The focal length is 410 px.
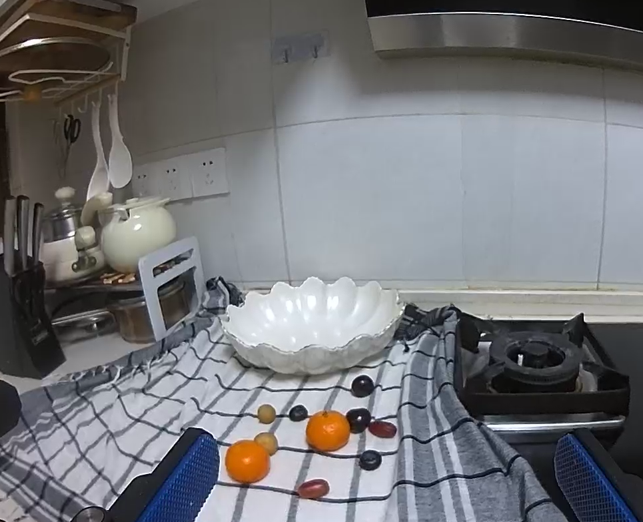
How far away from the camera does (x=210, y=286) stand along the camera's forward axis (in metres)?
0.816

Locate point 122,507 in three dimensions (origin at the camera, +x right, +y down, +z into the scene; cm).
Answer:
(-4.7, 5.2, 7.1)

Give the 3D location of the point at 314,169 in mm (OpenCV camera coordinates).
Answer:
(-16, -165, 732)

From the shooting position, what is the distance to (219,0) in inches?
27.17

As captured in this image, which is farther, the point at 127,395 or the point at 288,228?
the point at 288,228

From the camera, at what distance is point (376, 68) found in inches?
25.70

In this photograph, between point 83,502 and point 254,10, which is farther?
point 254,10

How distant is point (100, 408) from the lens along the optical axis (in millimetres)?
512

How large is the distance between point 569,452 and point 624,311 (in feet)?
2.347

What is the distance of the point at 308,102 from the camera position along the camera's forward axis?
2.305 feet

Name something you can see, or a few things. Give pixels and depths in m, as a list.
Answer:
- gas stove [542, 366]: 0.435 m

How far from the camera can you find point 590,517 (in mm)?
70

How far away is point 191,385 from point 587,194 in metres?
0.716

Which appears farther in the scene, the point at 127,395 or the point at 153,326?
the point at 153,326

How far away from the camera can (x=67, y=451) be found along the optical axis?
1.354ft

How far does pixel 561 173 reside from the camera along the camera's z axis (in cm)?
60.6

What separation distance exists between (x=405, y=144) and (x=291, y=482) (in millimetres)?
549

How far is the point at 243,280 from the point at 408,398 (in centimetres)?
48.1
